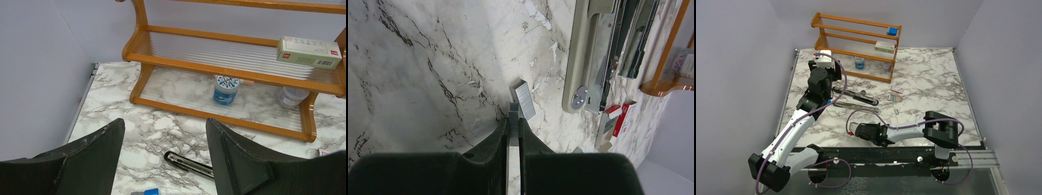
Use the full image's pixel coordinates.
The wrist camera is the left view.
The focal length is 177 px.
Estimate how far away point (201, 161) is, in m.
0.434
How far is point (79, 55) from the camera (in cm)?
61.8
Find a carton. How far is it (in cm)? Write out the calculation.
Pixel: (308, 51)
Endpoints: (307, 65), (311, 39)
Span in pixels = √((311 - 307)² + (65 - 39)²) = 26 px
Real span ≈ 5.9 cm
Depth = focal length × real span / span in pixels = 177 × 5.9 / 26 = 40.2 cm
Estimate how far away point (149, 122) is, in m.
0.507
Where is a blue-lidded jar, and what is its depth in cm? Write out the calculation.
Pixel: (226, 89)
Endpoints: (214, 88), (236, 92)
Span in pixels = √((236 - 214)² + (92 - 88)²) = 22 px
Real span ≈ 5.8 cm
Depth = focal length × real span / span in pixels = 177 × 5.8 / 22 = 46.7 cm
